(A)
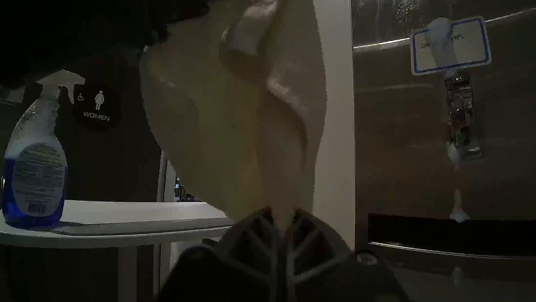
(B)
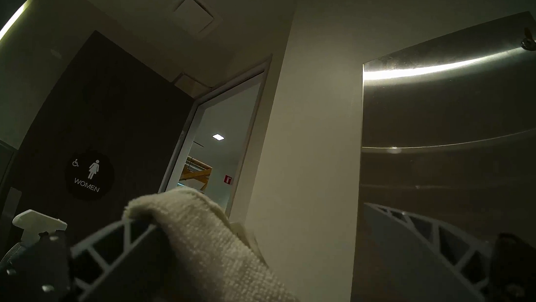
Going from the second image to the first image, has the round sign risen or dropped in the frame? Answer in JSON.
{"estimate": "risen"}
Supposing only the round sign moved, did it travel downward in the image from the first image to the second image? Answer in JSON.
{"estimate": "yes"}
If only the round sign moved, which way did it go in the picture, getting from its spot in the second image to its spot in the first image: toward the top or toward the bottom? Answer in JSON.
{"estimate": "toward the top"}
